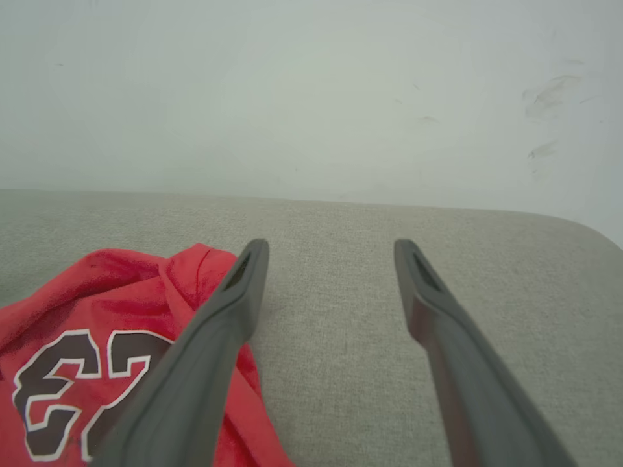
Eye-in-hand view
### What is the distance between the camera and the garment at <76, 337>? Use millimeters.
200 millimeters.

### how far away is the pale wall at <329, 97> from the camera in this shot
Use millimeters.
531 millimeters.

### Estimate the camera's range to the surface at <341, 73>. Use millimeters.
509 millimeters.

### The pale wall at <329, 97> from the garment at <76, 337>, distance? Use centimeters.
47.7 centimeters.

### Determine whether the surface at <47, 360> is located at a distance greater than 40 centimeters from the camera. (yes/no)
No.

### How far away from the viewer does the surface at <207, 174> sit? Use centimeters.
64.5 centimeters.

